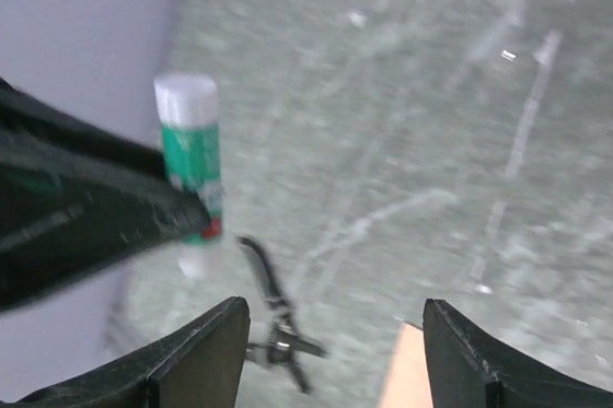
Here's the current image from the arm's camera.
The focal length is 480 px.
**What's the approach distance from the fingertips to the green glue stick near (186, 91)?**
~52mm

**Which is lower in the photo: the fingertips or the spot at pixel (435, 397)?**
the spot at pixel (435, 397)

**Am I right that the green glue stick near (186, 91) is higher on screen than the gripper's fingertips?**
yes

